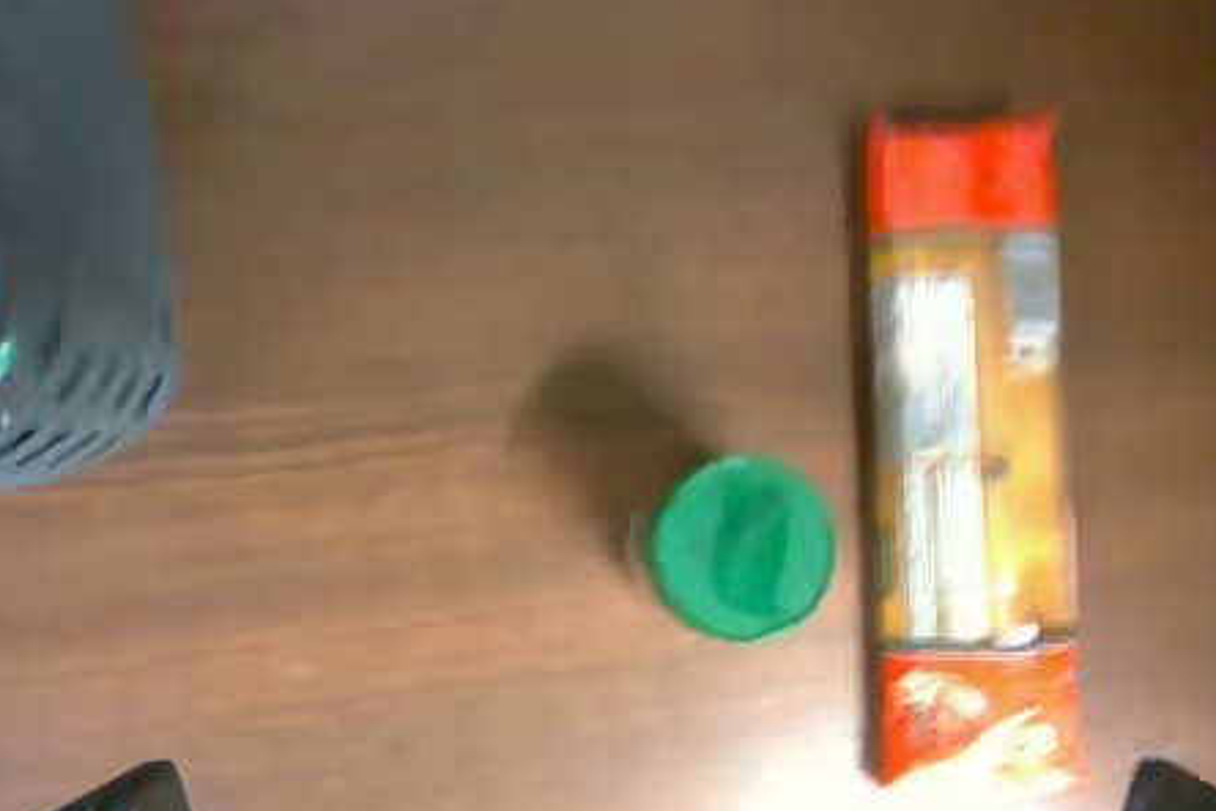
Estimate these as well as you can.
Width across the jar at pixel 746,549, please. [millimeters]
70 mm
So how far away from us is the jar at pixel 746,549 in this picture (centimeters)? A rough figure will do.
31 cm
